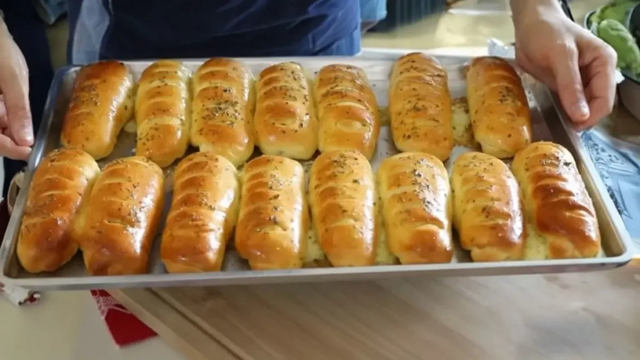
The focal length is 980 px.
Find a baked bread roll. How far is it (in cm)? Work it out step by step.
Position in the image: (54, 209)
Opposite edges: (32, 272), (74, 149)
Span in pixels = sqrt((74 - 32)^2 + (272 - 149)^2) = 130 px
True span ≈ 11.5 cm
Depth = focal length * true span / span in pixels = 980 * 11.5 / 130 = 86.7 cm
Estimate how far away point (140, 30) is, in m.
1.022
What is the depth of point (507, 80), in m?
1.004
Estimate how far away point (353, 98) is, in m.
0.987
